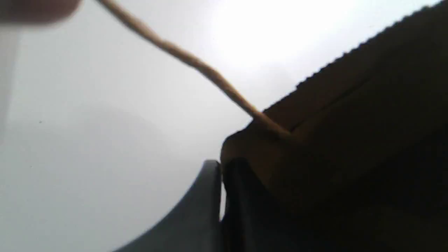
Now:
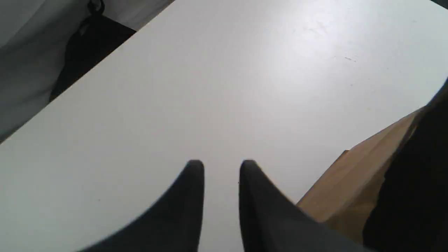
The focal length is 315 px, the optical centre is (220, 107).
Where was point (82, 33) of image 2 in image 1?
out of view
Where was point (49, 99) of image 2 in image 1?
out of view
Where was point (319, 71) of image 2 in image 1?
[357, 35]
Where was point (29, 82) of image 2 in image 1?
out of view
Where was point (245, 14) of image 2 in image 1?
out of view
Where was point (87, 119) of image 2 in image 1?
out of view
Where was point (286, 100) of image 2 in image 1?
[318, 57]
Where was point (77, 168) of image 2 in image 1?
[15, 56]
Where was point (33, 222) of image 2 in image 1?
out of view
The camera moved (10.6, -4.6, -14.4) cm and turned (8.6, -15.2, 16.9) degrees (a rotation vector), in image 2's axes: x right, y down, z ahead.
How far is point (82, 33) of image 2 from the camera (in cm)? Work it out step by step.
Match in image 1: out of view, so can't triangulate
Depth ≈ 126.2 cm
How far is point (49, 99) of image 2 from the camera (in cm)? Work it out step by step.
Match in image 1: out of view, so can't triangulate
Depth ≈ 111.2 cm
